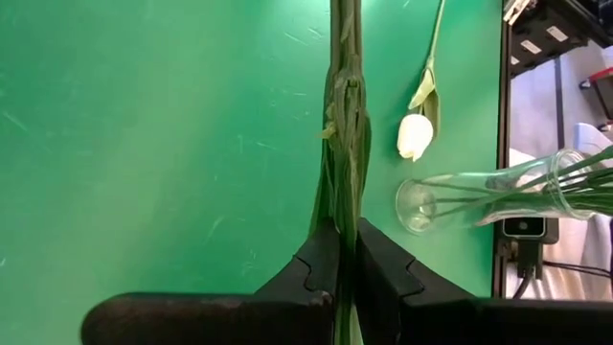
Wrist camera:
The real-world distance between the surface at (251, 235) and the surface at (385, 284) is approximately 201 millimetres.
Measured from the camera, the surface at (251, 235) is 251 millimetres away.
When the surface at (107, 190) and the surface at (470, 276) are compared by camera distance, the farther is the surface at (470, 276).
